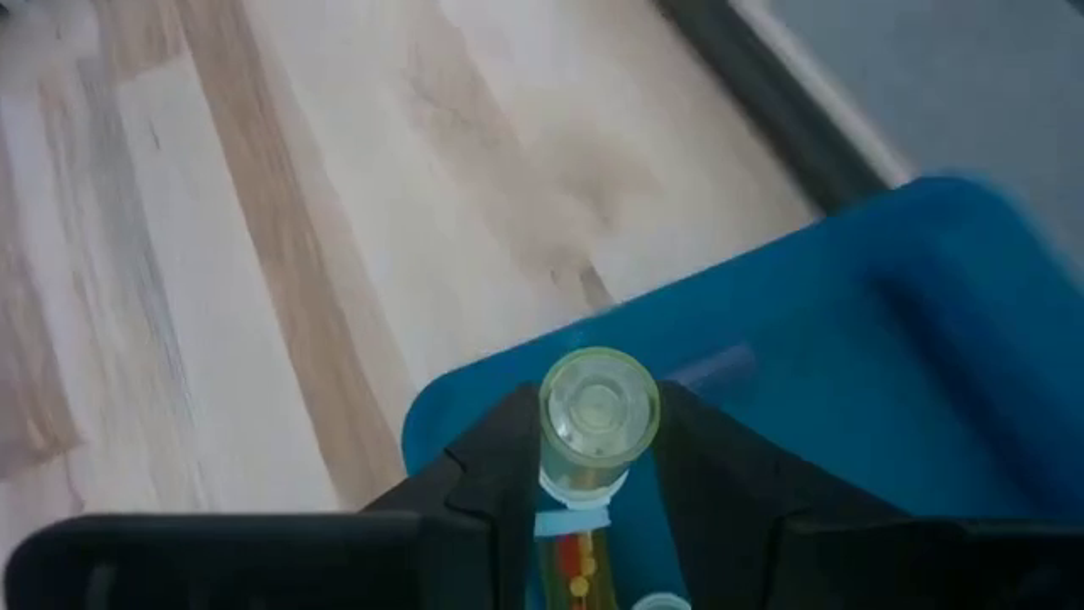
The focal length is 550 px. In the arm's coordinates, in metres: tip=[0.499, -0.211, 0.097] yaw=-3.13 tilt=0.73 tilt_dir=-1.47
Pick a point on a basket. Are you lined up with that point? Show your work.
Basket: pixel (813, 354)
Going straight down, the gripper lands at: (596, 401)
Error right in the picture: about 0.084 m
Error up in the picture: about 0.037 m
Picture right, in the arm's axes = (cos(yaw), sin(yaw)) = (cos(-3.13), sin(-3.13)) = (-1.000, -0.012)
Picture up, in the arm's axes = (-sin(yaw), cos(yaw)) = (0.012, -1.000)
Move = error right * picture right + error up * picture up = 0.084 * (-1.000, -0.012) + 0.037 * (0.012, -1.000) = (-0.084, -0.038) m
New position = tip + move = (0.499, -0.211) + (-0.084, -0.038) = (0.415, -0.249) m
Length of the move = sqrt((-0.084)^2 + (-0.038)^2) = 0.092 m
Lined up (within 0.02 m)? 0.092 >= 0.02, so no
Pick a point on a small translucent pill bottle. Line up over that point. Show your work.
Small translucent pill bottle: pixel (597, 412)
Going straight down, the gripper lands at: (596, 401)
Error right in the picture: about -0.001 m
Error up in the picture: about -0.005 m
Picture right, in the arm's axes = (cos(yaw), sin(yaw)) = (cos(-3.13), sin(-3.13)) = (-1.000, -0.012)
Picture up, in the arm's axes = (-sin(yaw), cos(yaw)) = (0.012, -1.000)
Move = error right * picture right + error up * picture up = -0.001 * (-1.000, -0.012) + (-0.005) * (0.012, -1.000) = (0.001, 0.005) m
New position = tip + move = (0.499, -0.211) + (0.001, 0.005) = (0.500, -0.206) m
Length of the move = sqrt(0.001^2 + 0.005^2) = 0.005 m
Lined up to begin with (within 0.02 m)? 0.005 < 0.02, so yes
